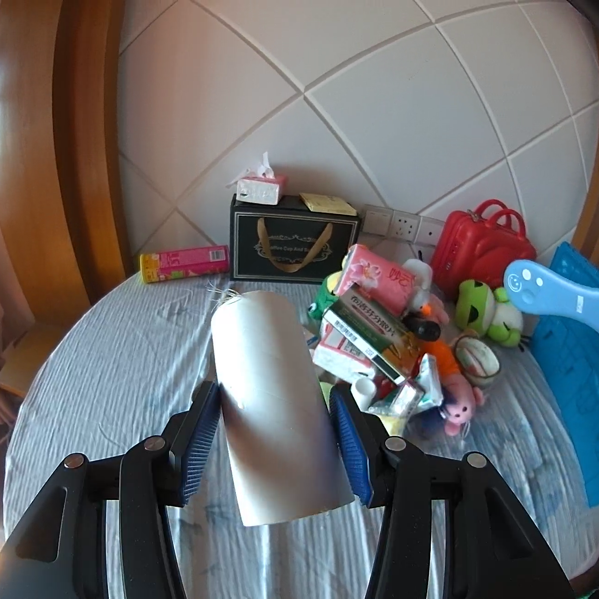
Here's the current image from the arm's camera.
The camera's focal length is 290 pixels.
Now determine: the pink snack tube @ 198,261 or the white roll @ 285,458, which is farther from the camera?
The pink snack tube.
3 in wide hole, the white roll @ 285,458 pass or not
Yes.
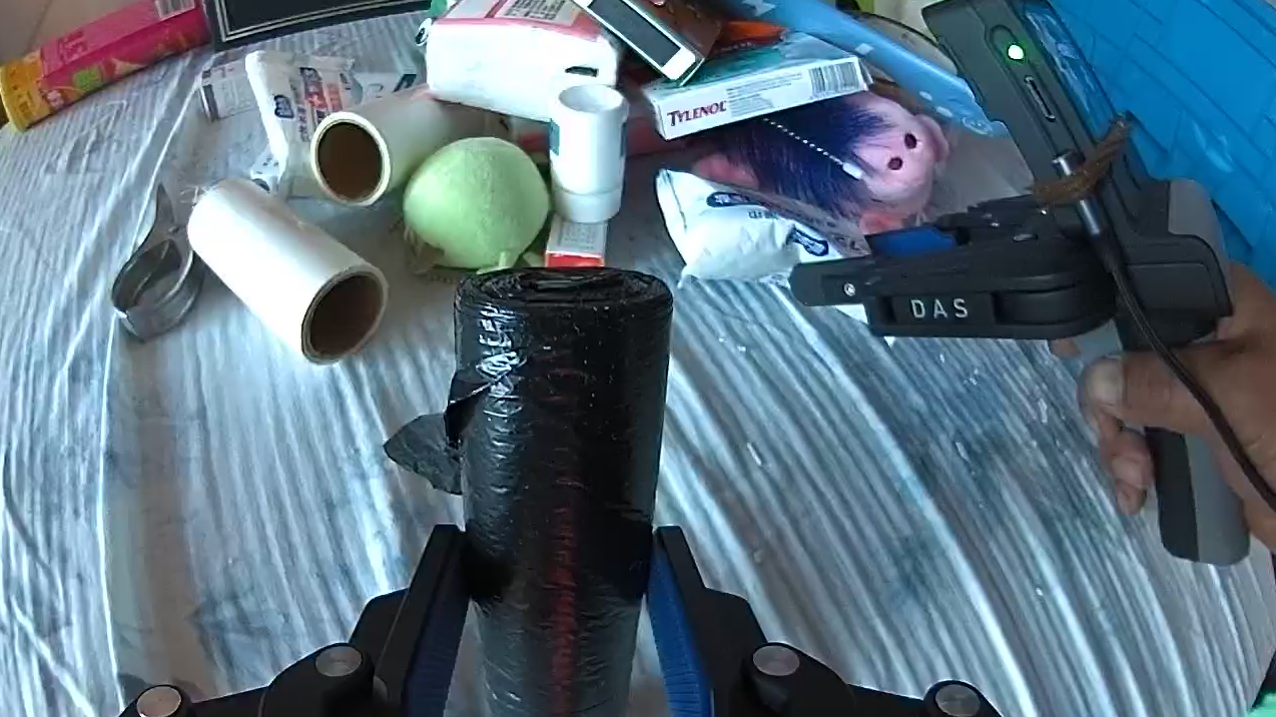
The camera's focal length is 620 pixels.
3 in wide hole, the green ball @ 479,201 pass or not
Yes.
